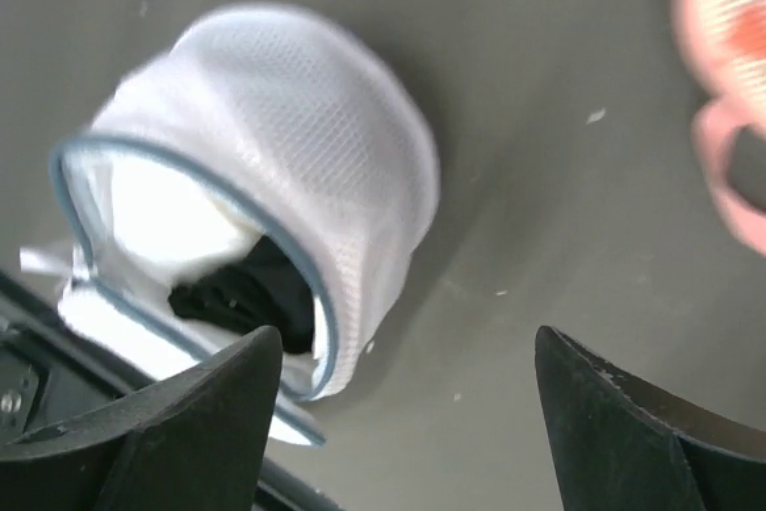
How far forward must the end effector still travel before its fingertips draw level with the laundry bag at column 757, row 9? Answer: 123 mm
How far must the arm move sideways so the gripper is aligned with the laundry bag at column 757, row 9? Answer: Right 135 mm
